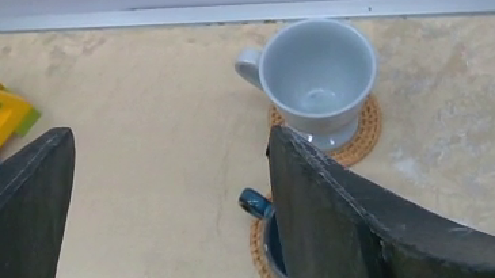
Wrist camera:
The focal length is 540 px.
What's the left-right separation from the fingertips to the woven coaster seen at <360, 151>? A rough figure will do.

The side offset from the fingertips to the woven coaster seen at <360, 151> works out to 16 centimeters right.

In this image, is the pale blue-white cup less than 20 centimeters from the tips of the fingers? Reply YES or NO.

NO

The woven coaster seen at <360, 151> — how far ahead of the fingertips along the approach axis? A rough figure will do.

The forward distance from the fingertips along the tool axis to the woven coaster seen at <360, 151> is 16 centimeters.

